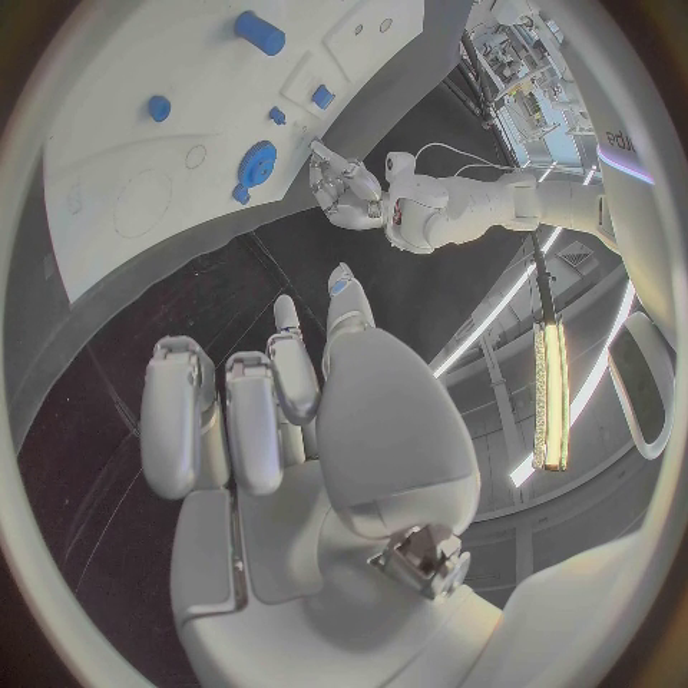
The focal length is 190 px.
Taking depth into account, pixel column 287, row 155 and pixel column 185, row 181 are 0.188 metres apart.
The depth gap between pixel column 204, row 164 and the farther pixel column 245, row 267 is 0.639 metres.
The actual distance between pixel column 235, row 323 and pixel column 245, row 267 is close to 0.206 metres.
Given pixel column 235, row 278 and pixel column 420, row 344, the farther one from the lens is pixel column 420, row 344.
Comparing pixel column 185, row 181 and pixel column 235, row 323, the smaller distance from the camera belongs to pixel column 185, row 181.
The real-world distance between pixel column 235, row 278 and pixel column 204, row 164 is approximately 0.683 metres.
